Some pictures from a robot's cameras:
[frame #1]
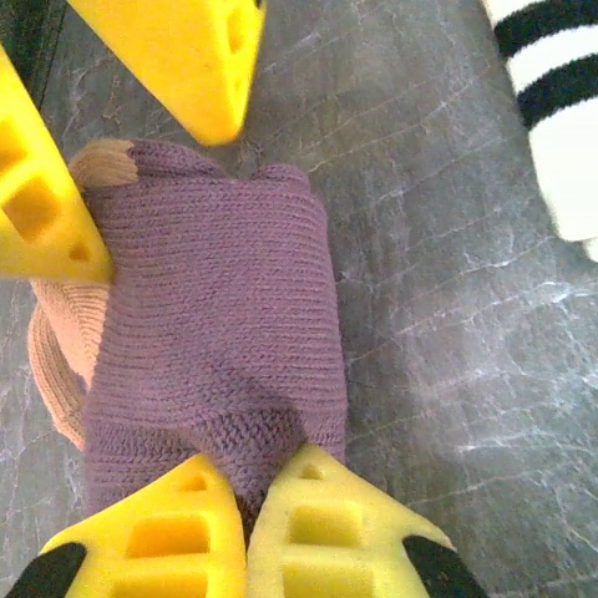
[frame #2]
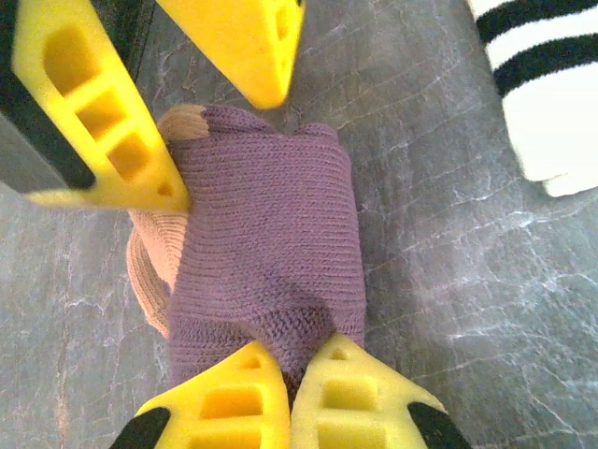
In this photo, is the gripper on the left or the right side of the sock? left
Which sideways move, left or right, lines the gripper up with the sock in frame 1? right
